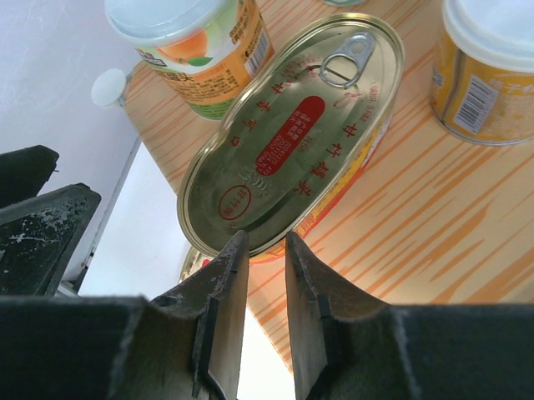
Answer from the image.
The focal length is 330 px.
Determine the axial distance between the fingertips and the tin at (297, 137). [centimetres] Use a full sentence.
Along where the gripper points, the separation between its tips and the tin at (297, 137) is 4.7 cm.
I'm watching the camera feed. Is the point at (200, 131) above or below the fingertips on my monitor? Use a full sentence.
In the camera image, the point at (200, 131) is above the fingertips.
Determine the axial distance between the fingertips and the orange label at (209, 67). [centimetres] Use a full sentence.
Along where the gripper points, the separation between its tips and the orange label at (209, 67) is 8.9 cm.
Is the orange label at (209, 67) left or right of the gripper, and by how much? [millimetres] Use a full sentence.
Lining my fingers up with the orange label at (209, 67) takes a sideways move of 31 mm to the left.
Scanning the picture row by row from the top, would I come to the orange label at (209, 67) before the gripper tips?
Yes.
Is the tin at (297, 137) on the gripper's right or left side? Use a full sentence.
To center on the tin at (297, 137), the arm must translate right.
